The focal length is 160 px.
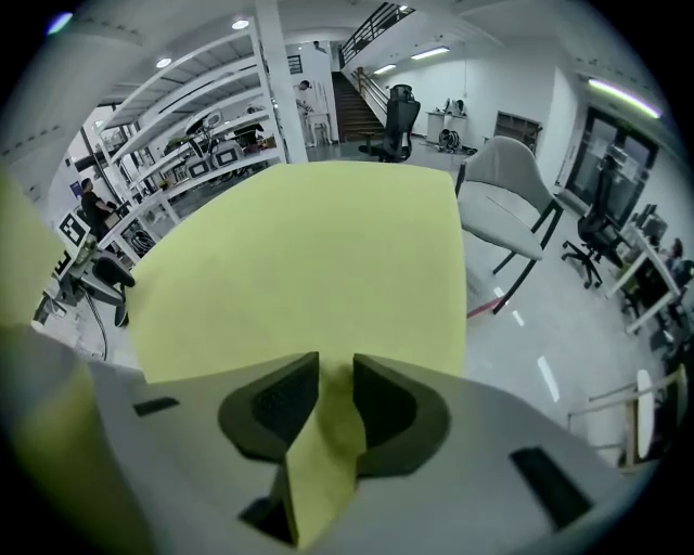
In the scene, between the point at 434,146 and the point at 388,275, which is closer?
the point at 388,275

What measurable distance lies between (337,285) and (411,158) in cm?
298.5

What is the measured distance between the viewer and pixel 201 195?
79.55 inches

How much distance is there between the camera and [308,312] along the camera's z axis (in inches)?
5.30

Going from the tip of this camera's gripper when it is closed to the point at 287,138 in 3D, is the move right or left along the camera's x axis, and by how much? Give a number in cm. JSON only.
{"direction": "left", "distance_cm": 56.1}

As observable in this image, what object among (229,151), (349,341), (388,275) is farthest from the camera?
(229,151)

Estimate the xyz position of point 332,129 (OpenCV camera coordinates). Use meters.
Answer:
(-0.088, -3.351, 2.956)

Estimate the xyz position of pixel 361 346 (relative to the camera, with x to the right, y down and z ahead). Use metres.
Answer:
(0.019, 0.053, 0.119)

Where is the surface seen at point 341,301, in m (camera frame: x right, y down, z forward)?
(0.004, 0.021, 0.137)

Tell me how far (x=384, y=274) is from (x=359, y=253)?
0.109ft

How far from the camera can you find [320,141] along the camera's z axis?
3.335 meters

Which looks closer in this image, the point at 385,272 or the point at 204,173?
the point at 385,272

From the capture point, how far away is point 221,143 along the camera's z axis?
1.209m

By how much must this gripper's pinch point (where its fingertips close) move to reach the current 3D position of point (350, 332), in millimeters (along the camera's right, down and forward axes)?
(18, -10, 18)

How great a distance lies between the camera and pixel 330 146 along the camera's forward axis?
2.892m

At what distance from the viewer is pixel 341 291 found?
0.465 feet

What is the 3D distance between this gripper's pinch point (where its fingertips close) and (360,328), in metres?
0.034

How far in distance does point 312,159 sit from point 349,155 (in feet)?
1.843

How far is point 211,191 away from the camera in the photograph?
6.628 feet

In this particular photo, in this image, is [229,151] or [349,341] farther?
[229,151]

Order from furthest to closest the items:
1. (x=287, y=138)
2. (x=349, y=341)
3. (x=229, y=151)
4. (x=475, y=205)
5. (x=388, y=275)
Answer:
(x=287, y=138)
(x=229, y=151)
(x=475, y=205)
(x=388, y=275)
(x=349, y=341)

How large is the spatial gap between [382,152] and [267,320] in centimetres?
214.4

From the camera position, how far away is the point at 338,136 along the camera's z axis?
3.022 metres

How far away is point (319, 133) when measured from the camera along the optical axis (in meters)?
3.200

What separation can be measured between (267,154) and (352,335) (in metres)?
1.910

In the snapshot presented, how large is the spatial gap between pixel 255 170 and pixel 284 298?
3.202 metres
